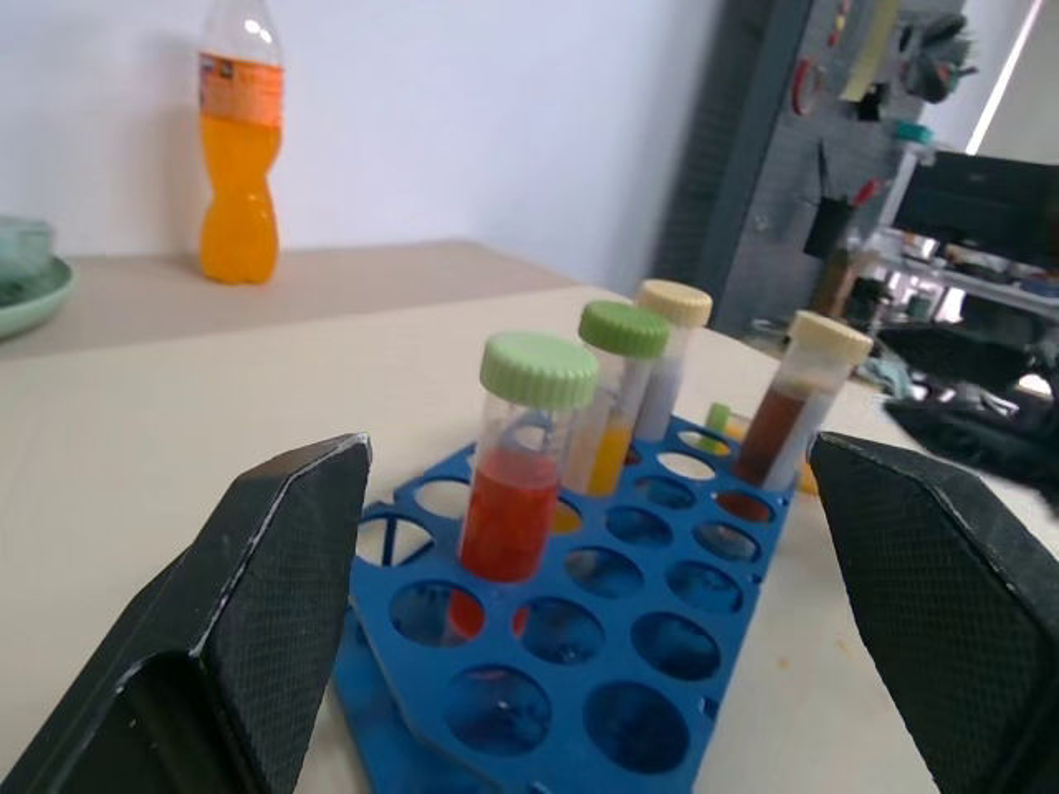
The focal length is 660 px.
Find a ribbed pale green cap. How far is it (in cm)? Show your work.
Pixel: (535, 371)
Opposite edges: (482, 359), (594, 382)
Size in the image = √((594 − 482)² + (382 − 359)²) = 114 px
True size ≈ 3.2 cm
Depth = focal length × true size / size in the image = 660 × 3.2 / 114 = 18.5 cm
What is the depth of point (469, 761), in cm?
14.8
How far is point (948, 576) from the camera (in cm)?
6.9
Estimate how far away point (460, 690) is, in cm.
17.5
